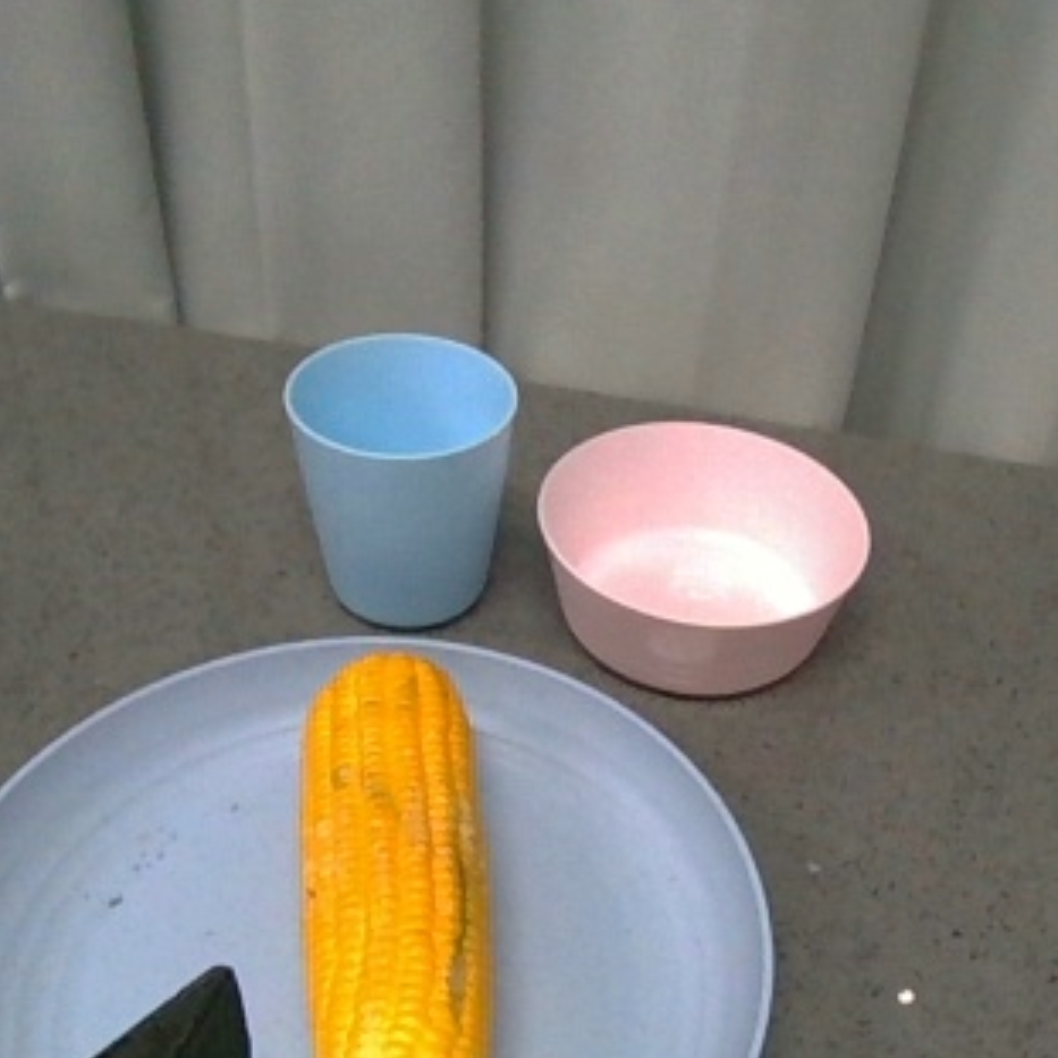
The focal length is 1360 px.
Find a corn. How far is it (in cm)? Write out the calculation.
Pixel: (399, 889)
Edges: (307, 918), (487, 911)
Apparent size = √((487 − 307)² + (918 − 911)²) = 180 px
Physical size ≈ 4.6 cm
Distance from the camera = focal length × physical size / apparent size = 1360 × 4.6 / 180 = 34.8 cm
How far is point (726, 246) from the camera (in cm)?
56.6
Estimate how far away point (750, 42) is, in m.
0.51
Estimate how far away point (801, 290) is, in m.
0.58
